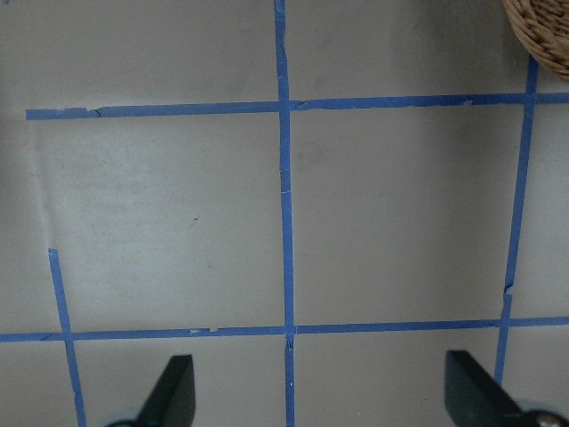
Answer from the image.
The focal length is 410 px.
the spot at pixel x=377, y=157-the spot at pixel x=177, y=409 closer to camera: The spot at pixel x=177, y=409
the spot at pixel x=366, y=276 camera distance: 0.438 metres
distance between the spot at pixel x=177, y=409 and the spot at pixel x=442, y=59: 0.374 metres
the spot at pixel x=248, y=318 z distance from camera: 0.450 metres
